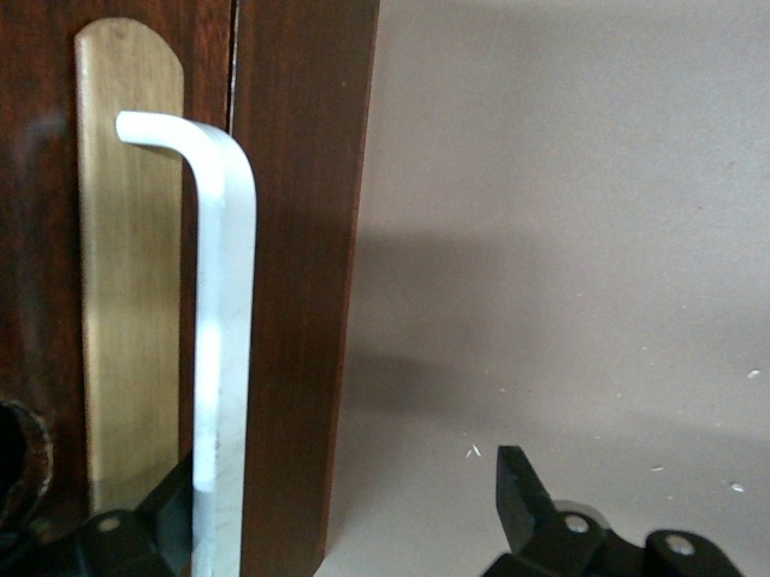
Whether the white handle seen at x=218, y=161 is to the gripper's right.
No.
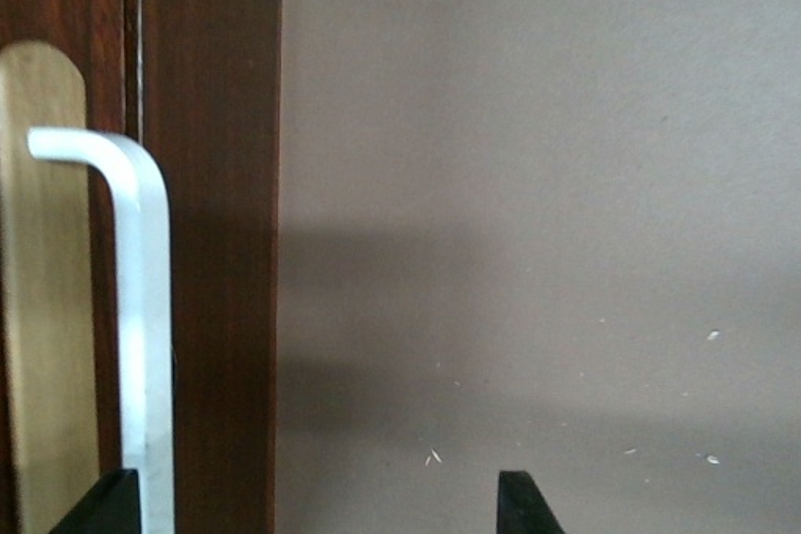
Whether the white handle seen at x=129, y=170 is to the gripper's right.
No.
